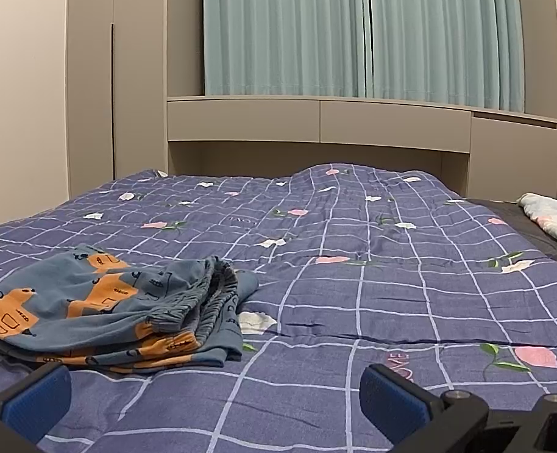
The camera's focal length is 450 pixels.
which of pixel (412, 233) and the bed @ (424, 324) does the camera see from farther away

Pixel (412, 233).

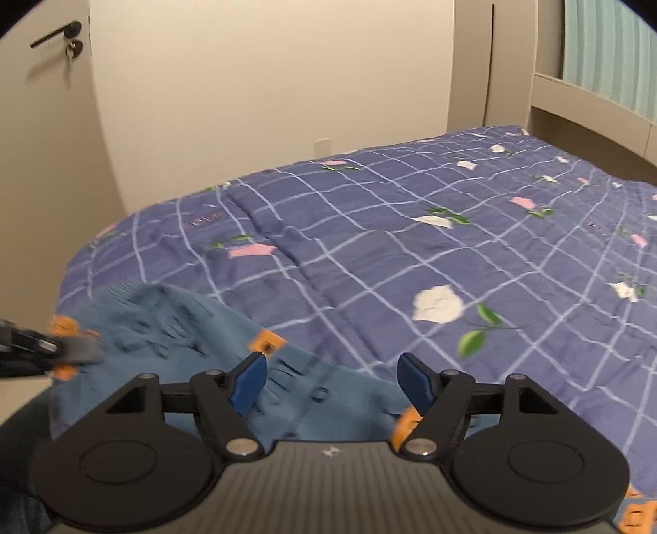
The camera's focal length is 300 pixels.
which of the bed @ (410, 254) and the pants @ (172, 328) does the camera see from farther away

The bed.

